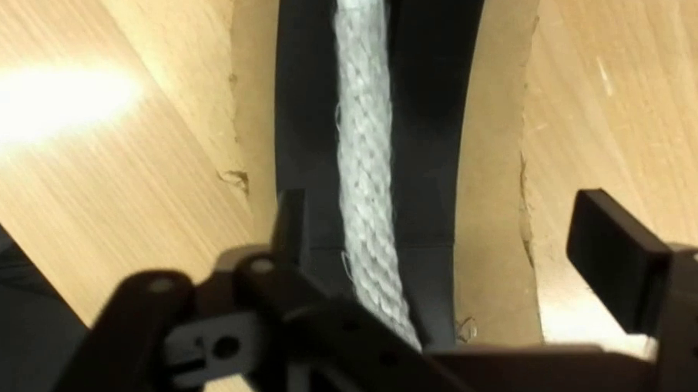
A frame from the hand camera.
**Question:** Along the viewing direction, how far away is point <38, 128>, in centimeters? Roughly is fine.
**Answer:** Maybe 28cm.

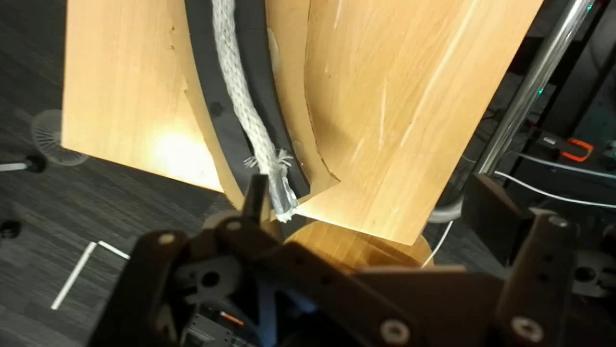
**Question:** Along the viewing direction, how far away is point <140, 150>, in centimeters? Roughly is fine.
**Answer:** Maybe 42cm.

